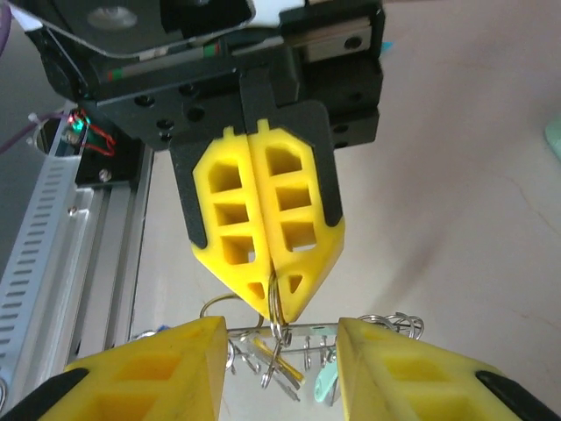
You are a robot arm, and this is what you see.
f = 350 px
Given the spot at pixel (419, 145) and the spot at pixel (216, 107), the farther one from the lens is the spot at pixel (419, 145).
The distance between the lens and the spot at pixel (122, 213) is 370 millimeters.
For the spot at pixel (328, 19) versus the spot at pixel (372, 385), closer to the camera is the spot at pixel (372, 385).
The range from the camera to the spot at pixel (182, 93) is 118 millimeters.
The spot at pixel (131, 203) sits 379 millimeters from the camera.
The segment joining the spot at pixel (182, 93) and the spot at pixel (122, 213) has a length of 290 millimeters.
